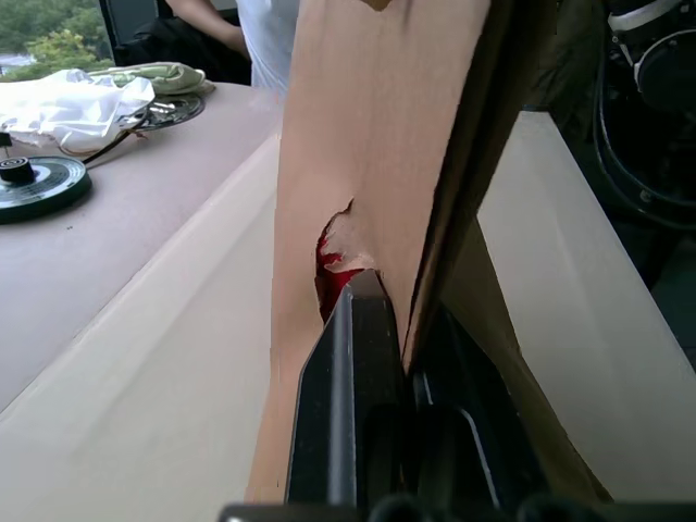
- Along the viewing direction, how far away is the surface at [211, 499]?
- 17.7 centimeters
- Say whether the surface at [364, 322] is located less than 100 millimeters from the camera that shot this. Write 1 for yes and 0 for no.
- 1
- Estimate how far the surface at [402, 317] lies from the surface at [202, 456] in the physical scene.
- 16.5 centimeters
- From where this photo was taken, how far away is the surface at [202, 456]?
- 19.3 centimeters
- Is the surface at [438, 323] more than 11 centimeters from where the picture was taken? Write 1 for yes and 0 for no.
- 0
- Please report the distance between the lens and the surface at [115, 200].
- 38.3 centimeters
